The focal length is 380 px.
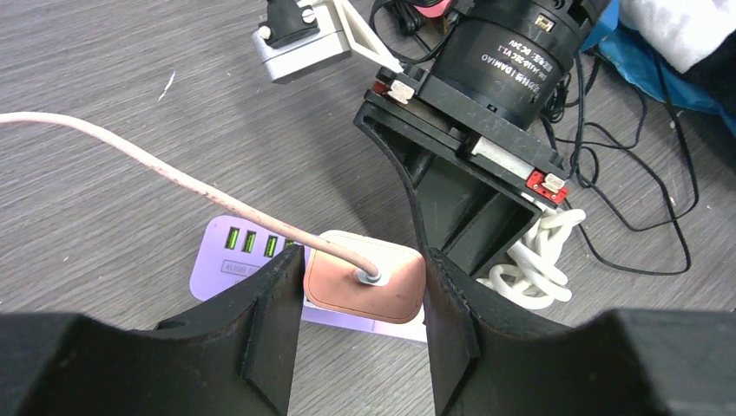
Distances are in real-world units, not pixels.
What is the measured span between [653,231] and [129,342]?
38.0cm

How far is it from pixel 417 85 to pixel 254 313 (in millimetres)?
110

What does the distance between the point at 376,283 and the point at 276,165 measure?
0.511 feet

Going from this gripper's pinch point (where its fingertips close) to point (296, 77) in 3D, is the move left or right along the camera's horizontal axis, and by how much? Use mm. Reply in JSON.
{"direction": "left", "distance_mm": 31}

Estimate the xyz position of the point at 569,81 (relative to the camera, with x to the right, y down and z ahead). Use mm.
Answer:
(185, -118, 341)

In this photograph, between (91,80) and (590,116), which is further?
(590,116)

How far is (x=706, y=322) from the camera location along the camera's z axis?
3.4 cm

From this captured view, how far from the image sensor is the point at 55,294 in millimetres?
210

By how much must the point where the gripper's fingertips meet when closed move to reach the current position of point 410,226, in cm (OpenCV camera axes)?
(3.2, -0.6, 11.8)

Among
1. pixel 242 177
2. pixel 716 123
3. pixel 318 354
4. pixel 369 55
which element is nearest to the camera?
pixel 369 55

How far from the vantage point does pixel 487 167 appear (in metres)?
0.16

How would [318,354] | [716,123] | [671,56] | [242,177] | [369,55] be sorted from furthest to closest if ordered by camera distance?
[716,123]
[671,56]
[242,177]
[318,354]
[369,55]

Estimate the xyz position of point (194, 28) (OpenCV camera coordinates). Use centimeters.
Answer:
(-12.8, -13.5, 27.6)

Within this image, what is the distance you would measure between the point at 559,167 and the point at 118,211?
0.25 m

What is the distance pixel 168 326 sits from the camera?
6.9 cm

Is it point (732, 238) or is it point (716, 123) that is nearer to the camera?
point (732, 238)

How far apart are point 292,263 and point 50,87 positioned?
238 millimetres

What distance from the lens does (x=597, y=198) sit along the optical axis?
12.19 inches

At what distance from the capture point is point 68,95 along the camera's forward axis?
0.24m

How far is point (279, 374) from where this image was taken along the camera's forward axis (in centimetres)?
10.4

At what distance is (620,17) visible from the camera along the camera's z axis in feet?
1.11

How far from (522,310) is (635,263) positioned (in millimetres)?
282

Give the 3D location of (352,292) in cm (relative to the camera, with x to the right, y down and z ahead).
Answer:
(-0.5, 2.8, 12.9)

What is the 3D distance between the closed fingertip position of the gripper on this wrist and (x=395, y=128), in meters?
0.06

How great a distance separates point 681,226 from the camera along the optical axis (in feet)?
1.05

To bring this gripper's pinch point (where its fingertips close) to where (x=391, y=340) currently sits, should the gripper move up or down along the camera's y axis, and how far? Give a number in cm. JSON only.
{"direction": "down", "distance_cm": 6.6}

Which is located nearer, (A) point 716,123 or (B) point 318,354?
(B) point 318,354
